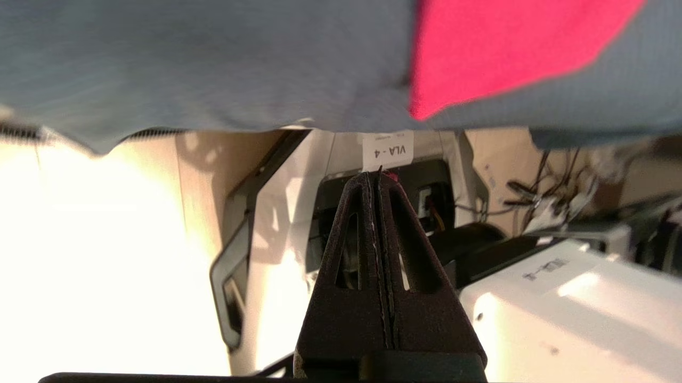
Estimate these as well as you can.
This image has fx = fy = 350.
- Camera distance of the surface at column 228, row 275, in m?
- Around 0.516 m.
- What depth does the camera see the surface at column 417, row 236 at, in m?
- 0.103 m or so.
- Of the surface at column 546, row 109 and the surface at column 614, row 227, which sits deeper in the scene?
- The more distant is the surface at column 614, row 227.
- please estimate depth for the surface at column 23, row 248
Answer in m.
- That's 0.552 m.
